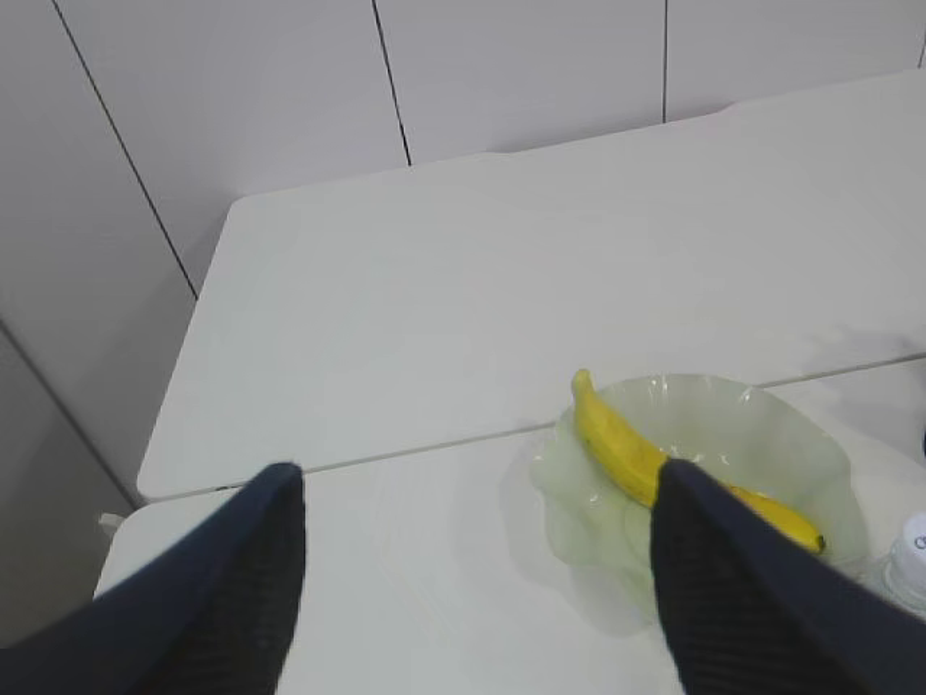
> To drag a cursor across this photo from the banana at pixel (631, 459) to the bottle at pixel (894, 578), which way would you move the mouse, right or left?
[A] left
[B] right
B
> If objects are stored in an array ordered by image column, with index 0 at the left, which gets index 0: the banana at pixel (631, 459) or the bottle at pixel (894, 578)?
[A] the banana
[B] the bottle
A
